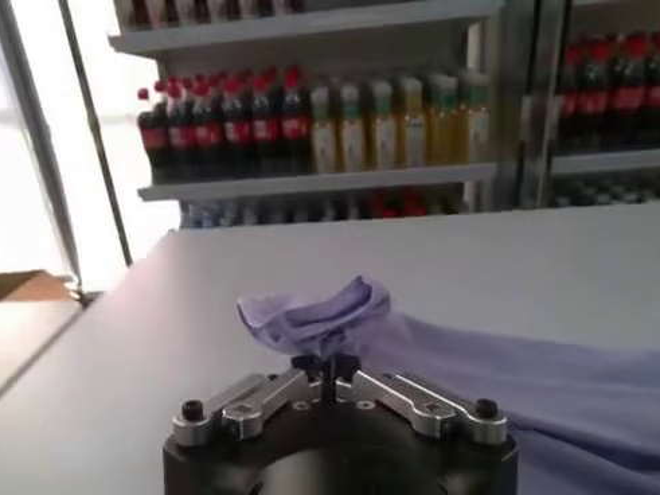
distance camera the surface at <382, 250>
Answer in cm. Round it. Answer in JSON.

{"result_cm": 50}

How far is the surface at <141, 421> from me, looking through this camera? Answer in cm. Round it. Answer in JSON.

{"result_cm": 27}

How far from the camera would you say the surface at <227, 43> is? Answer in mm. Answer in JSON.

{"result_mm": 1296}

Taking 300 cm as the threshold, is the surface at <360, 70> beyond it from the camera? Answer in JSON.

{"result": false}

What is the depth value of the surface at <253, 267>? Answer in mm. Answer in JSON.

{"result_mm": 481}

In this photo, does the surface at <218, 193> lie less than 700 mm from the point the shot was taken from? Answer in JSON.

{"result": false}

